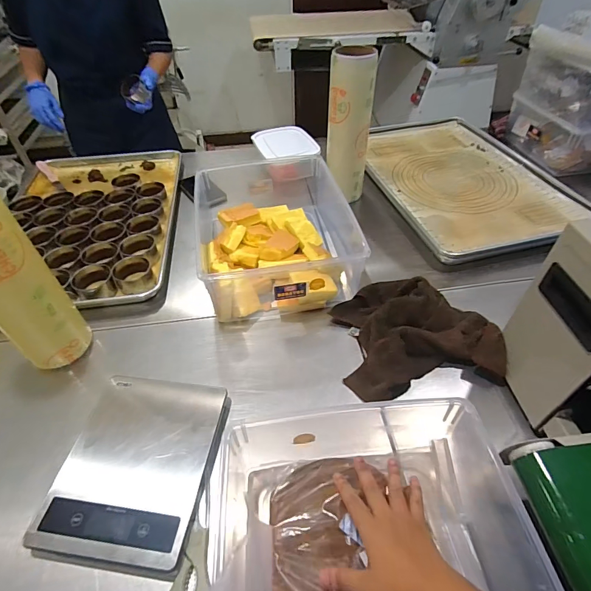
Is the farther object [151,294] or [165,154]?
[165,154]

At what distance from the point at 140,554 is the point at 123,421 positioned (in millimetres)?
174

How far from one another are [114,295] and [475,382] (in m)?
0.654

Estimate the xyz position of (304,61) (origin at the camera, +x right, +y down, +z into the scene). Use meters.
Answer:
(0.059, -1.473, 2.347)

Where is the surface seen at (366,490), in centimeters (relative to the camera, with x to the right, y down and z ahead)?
(8.0, 21.9, 41.7)

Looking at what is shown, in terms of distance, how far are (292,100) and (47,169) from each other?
1.929 metres

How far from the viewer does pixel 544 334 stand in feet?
1.548

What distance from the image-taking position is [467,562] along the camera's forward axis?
0.413 m

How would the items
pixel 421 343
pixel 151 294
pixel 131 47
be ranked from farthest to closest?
1. pixel 131 47
2. pixel 151 294
3. pixel 421 343

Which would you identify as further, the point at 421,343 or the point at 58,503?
the point at 421,343

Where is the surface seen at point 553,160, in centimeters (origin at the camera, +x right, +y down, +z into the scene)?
(66.9, -35.1, 96.5)

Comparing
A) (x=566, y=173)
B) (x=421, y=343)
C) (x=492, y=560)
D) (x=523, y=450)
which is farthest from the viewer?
(x=566, y=173)

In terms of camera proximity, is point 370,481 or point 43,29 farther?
point 43,29

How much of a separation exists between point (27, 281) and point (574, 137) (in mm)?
1170

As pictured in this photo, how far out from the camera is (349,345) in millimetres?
629

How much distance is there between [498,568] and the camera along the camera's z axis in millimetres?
412

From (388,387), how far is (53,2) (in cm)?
132.1

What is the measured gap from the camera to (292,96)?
8.364 feet

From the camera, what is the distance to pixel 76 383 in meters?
0.598

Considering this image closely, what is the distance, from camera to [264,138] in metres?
1.034

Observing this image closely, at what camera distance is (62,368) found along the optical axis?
2.001 ft

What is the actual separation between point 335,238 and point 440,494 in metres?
0.528

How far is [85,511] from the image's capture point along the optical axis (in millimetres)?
445
